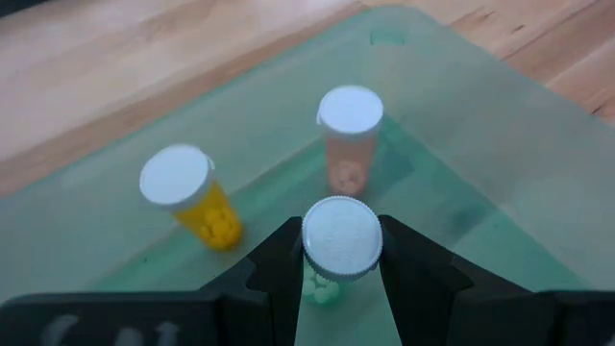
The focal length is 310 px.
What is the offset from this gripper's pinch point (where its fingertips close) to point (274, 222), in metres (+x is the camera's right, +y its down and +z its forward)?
(-0.031, 0.007, 0.068)

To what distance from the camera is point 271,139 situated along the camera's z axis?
209 millimetres

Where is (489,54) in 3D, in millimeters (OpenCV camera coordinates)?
(138, -94, 237)

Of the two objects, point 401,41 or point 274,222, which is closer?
point 274,222

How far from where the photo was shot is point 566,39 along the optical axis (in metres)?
0.240

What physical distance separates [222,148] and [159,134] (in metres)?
0.050

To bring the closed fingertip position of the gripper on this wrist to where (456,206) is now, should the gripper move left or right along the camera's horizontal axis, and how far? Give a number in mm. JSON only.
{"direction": "right", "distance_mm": 72}

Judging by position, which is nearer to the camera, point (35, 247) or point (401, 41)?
point (35, 247)

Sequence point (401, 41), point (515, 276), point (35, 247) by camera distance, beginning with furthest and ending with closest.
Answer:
point (401, 41) > point (35, 247) > point (515, 276)

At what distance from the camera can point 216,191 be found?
5.35 inches

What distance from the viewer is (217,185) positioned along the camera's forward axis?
13.6cm

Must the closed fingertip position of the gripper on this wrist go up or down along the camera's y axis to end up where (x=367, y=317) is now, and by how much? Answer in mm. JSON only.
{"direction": "down", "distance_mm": 48}

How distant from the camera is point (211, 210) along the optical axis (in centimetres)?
13.8

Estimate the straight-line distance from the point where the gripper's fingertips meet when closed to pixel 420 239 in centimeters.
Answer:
3.3

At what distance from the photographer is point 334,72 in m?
0.237

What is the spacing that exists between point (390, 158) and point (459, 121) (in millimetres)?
57

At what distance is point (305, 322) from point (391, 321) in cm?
4.1

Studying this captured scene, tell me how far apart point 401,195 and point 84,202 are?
19.6 centimetres

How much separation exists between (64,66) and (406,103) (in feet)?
0.940

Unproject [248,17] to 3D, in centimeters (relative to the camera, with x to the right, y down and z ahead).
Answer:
(-5.6, -14.4, 28.2)

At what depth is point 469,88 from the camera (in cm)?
22.0

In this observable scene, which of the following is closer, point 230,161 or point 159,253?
point 159,253

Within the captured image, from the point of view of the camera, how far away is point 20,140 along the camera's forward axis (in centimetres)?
22.5

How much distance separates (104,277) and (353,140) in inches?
5.99

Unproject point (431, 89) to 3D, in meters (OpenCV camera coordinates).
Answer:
(0.087, -0.062, 0.222)

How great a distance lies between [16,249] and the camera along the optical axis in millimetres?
181

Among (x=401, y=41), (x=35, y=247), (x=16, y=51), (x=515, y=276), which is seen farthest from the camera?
(x=16, y=51)
